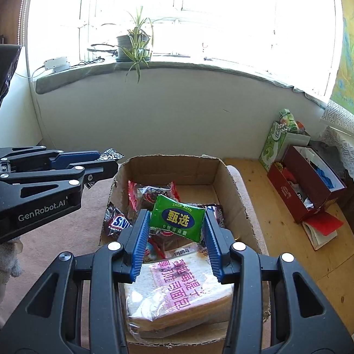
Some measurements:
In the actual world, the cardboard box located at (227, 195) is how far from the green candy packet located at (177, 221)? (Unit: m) 0.164m
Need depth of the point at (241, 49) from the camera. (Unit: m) I'd estimate 1.028m.
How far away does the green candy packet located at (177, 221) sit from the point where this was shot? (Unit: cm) Its depth is about 11.2cm.
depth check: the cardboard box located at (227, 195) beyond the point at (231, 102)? No.
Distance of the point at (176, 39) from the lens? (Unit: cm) Estimated at 96.6cm.
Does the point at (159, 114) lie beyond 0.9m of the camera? No.
